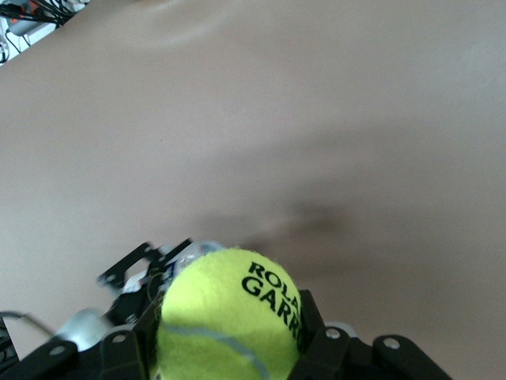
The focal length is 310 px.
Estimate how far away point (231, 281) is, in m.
0.115
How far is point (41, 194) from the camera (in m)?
0.798
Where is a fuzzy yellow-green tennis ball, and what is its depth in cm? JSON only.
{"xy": [231, 321], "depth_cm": 10.6}
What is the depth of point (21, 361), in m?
0.098
